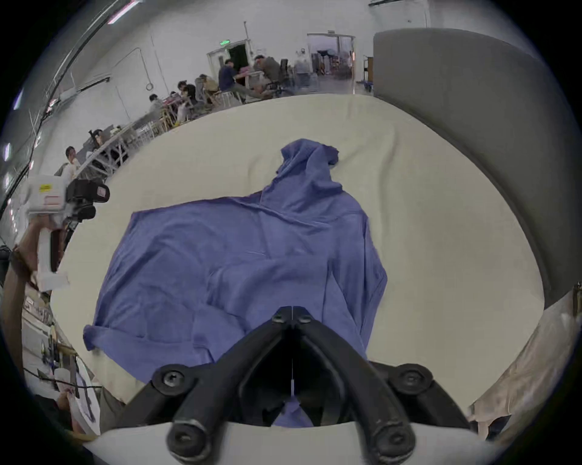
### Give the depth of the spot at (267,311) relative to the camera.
about 18.8 cm

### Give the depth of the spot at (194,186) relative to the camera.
about 36.9 cm

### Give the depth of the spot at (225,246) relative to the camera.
about 24.9 cm

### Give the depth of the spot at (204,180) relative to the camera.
about 37.7 cm

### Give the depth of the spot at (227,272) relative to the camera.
about 21.9 cm

